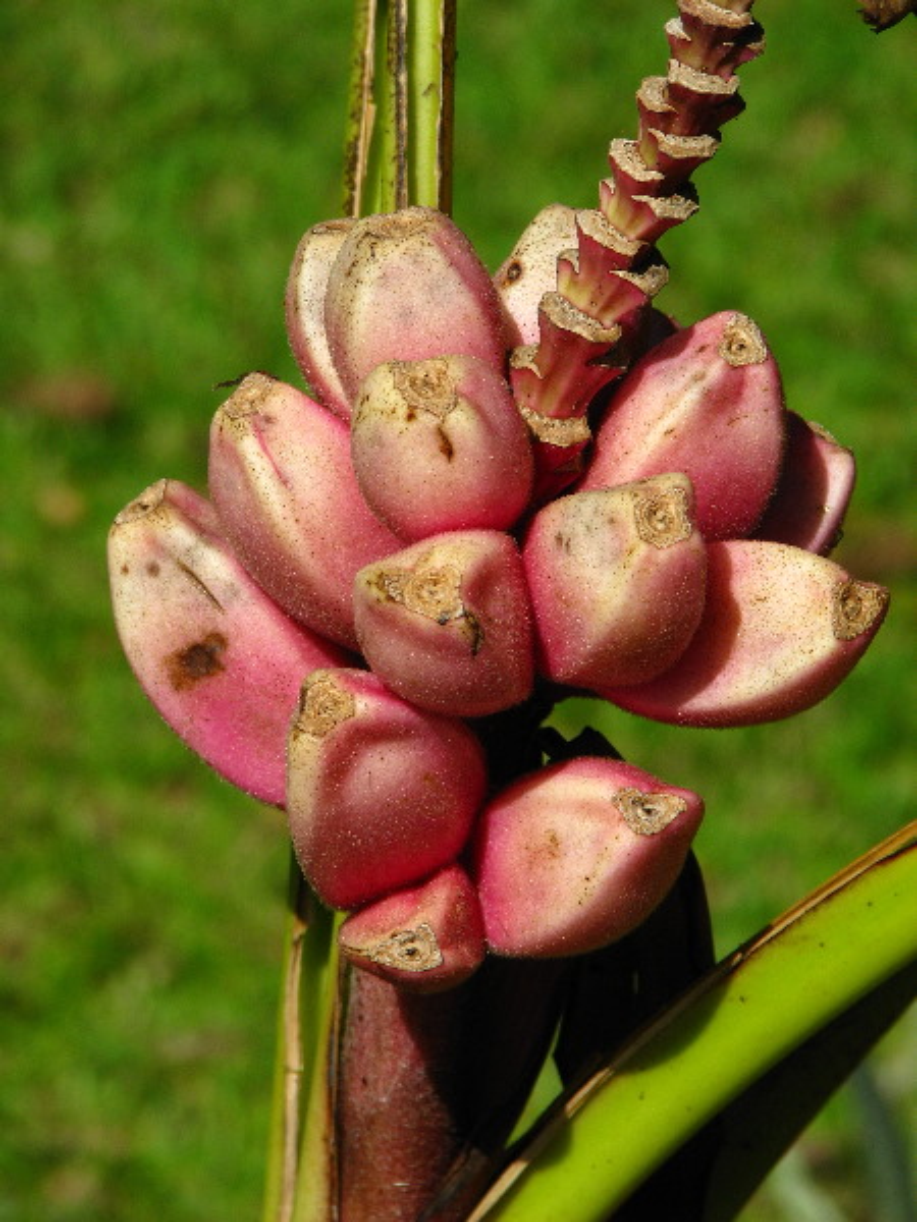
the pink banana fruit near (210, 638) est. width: 3 cm
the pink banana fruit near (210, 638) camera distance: 47 cm
